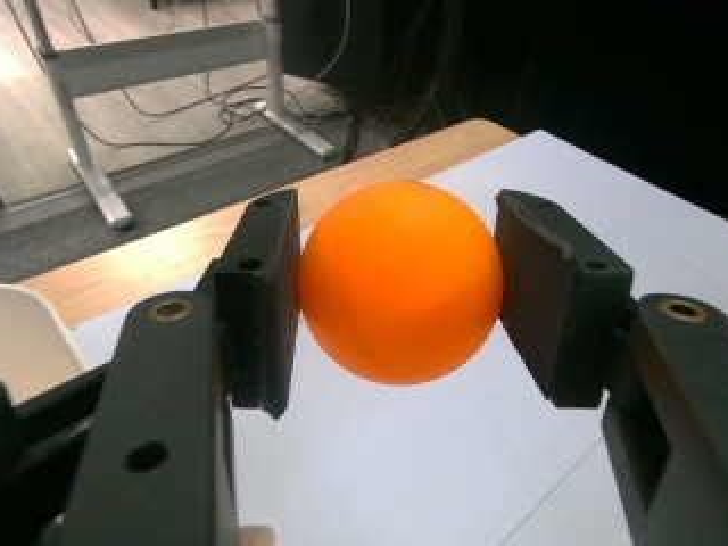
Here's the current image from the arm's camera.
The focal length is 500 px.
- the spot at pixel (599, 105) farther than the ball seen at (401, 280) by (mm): 1238
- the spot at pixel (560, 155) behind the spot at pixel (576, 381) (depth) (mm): 536
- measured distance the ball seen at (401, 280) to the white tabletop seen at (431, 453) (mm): 245
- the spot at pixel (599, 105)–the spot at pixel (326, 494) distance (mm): 1371
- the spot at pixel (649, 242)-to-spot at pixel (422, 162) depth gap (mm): 126
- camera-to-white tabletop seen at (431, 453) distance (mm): 311
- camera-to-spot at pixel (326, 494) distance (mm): 287
